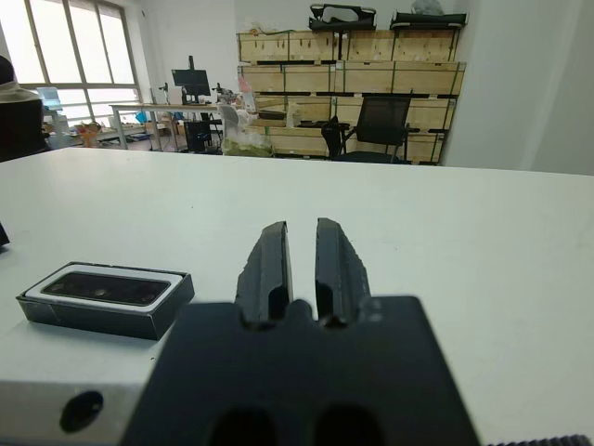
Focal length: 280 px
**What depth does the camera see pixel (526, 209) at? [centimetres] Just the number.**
40.1

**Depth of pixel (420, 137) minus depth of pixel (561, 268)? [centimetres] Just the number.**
207.0

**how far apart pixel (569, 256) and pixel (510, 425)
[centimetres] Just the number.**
23.8

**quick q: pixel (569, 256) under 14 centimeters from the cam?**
no

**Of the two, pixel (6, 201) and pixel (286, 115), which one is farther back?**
pixel (286, 115)

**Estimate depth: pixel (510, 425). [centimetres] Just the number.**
13.6

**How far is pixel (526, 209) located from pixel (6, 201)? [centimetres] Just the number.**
79.5

